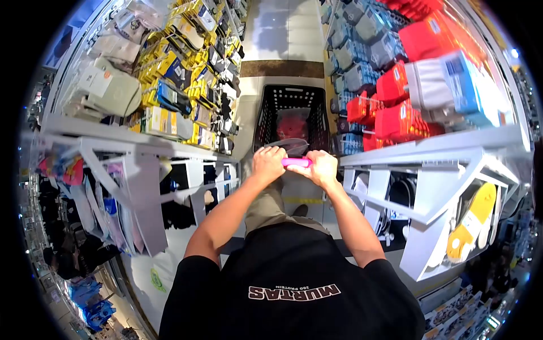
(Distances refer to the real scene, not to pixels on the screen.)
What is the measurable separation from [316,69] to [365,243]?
172.5cm

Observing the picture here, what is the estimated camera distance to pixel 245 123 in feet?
4.924

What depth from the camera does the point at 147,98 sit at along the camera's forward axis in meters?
0.405

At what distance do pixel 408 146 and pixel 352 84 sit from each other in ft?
2.128

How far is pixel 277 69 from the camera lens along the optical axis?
4.725 feet

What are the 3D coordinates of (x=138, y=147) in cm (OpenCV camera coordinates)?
(-38.0, -9.1, 33.3)

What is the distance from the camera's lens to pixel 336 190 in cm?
46.6

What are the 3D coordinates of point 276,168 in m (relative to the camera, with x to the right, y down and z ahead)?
(-0.018, -0.034, 0.473)

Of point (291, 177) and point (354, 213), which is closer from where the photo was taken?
point (354, 213)

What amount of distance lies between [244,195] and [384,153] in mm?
467

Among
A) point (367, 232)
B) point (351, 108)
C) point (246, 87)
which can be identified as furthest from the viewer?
point (246, 87)

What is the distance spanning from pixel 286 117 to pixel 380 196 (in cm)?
96.6

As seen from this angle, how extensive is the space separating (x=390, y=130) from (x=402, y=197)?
24.8 centimetres

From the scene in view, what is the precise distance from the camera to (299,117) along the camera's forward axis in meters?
1.265

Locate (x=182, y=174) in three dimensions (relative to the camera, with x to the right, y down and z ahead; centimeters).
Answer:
(-40.9, -3.0, 62.1)

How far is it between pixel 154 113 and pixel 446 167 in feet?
2.599

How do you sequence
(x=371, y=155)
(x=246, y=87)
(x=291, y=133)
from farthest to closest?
1. (x=246, y=87)
2. (x=291, y=133)
3. (x=371, y=155)

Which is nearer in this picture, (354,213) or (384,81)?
(354,213)

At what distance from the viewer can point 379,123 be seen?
54.2 centimetres

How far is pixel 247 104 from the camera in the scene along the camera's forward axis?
59.07 inches

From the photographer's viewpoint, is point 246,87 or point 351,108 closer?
point 351,108

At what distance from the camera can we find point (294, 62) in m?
1.438

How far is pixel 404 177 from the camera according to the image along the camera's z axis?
611mm
